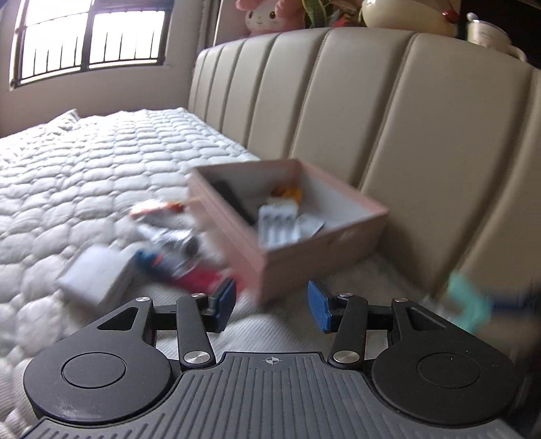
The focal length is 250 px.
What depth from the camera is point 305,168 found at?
420mm

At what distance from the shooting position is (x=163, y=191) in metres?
0.398

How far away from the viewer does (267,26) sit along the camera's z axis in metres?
0.901

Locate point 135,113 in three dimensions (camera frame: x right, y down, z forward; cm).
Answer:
(-62.4, -50.2, 96.4)

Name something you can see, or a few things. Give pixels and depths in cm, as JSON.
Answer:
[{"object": "white box", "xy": [95, 278], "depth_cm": 19.1}, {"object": "padded beige headboard", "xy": [372, 110], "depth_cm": 31.9}, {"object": "quilted white mattress cover", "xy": [84, 175], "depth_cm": 40.8}, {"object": "pink cardboard box", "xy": [304, 250], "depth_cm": 23.1}]

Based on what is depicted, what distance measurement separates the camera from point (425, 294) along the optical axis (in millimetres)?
273

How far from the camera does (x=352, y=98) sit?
345mm

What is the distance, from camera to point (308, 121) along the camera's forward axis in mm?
437

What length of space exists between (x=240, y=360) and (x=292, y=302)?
0.195 meters

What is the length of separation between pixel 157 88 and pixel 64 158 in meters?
1.563

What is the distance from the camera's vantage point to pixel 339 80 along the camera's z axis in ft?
1.180

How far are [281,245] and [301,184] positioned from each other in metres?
0.244

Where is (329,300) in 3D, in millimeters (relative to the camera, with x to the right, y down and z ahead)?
(26, 35, 106)

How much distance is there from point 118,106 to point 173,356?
206.1 cm

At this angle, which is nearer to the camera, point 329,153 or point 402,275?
point 402,275

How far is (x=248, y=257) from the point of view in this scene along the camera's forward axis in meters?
0.218

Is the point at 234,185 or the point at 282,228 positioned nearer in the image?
the point at 282,228

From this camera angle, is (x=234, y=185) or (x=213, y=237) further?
(x=234, y=185)
